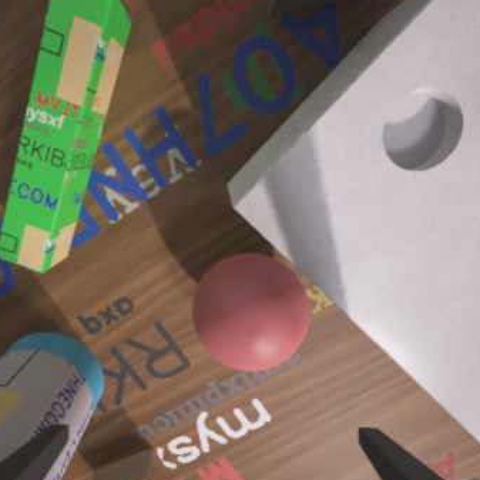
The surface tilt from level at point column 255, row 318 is 19 deg.
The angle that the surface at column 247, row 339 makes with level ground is 7 deg.
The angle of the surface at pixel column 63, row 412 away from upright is 0 deg.
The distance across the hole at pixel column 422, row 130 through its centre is 17 millimetres.
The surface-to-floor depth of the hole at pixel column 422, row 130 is 6 millimetres.
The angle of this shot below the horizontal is 76 deg.
